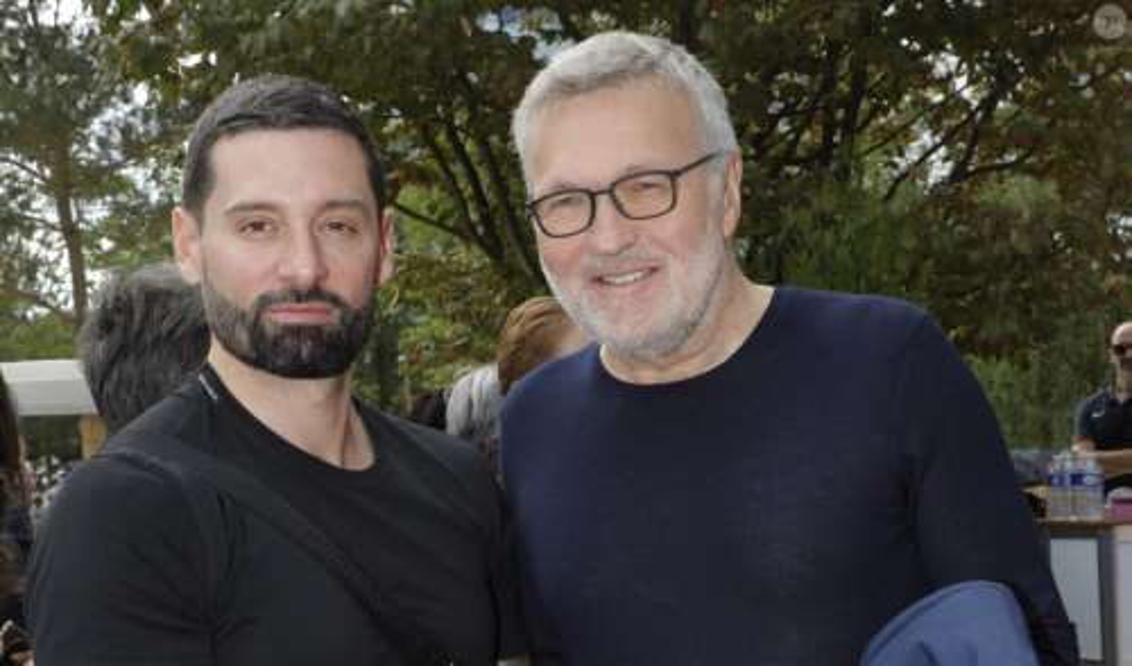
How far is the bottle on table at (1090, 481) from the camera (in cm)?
746.5
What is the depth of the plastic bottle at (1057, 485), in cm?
759.4
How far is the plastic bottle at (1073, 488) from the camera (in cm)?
748.4
